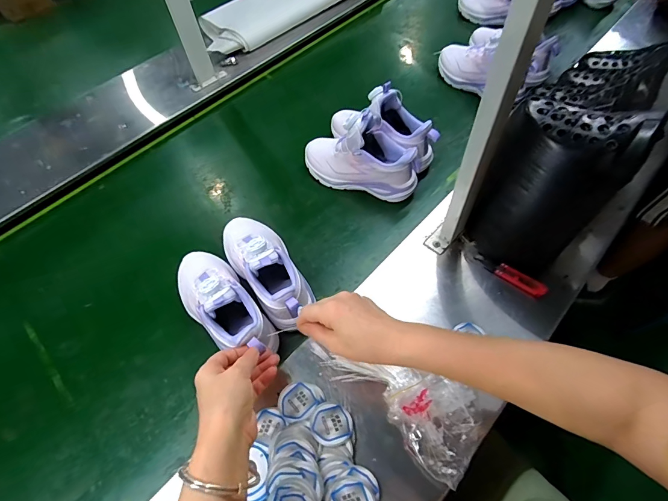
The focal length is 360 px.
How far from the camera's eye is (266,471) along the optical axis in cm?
40.0

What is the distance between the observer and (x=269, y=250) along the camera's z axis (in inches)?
19.24

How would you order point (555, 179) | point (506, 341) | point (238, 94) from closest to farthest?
point (506, 341) < point (555, 179) < point (238, 94)

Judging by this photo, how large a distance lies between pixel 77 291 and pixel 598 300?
4.764 ft

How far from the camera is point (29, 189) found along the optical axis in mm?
675

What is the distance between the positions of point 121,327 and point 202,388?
283 millimetres

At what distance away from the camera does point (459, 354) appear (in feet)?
1.115

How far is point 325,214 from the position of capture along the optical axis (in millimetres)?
636

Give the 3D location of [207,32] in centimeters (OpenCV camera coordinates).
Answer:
(-32.4, -55.9, 90.9)

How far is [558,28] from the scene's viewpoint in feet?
3.308

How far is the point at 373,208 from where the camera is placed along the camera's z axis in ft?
2.113

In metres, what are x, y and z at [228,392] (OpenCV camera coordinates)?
(-0.100, 0.134, 0.336)

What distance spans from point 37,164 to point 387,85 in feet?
2.285

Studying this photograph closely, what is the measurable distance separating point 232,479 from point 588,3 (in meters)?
1.361

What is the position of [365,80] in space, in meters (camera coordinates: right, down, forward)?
(0.074, -0.393, 0.820)

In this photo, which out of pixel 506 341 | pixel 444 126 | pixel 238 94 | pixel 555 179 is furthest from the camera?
pixel 238 94

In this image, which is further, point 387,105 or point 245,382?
point 387,105

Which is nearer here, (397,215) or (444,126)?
(397,215)

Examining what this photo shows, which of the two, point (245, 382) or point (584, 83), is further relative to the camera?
point (584, 83)

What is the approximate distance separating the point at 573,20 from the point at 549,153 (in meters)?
0.868

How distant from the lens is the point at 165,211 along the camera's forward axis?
26.38 inches

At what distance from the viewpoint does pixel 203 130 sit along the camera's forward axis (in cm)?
78.7

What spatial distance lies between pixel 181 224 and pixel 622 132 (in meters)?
0.650
